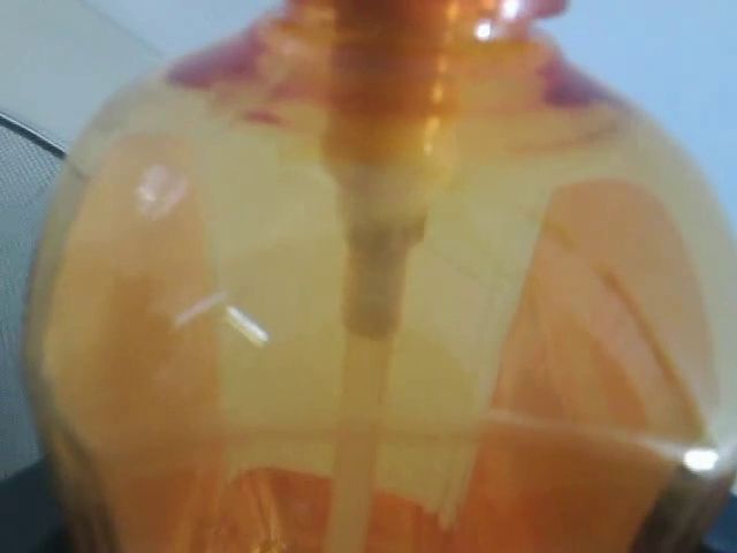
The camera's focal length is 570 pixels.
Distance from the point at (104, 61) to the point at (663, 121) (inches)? 17.6 in
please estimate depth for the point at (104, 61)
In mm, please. 480 mm
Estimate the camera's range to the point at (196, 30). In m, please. 0.505 m
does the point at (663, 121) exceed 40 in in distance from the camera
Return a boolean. false
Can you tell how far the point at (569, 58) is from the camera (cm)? 42.6 cm
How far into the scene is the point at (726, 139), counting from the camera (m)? 0.415 m
